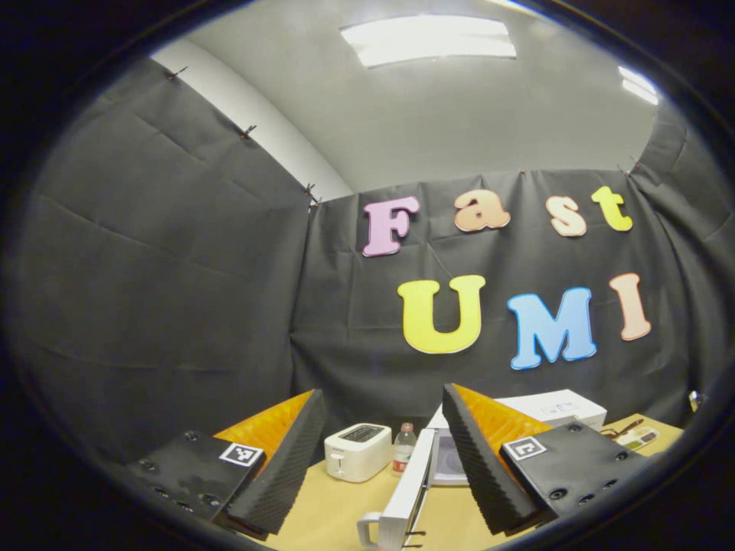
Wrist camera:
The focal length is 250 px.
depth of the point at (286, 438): 0.3 feet
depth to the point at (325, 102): 5.9 feet
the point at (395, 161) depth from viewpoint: 8.2 feet
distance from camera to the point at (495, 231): 3.2 feet
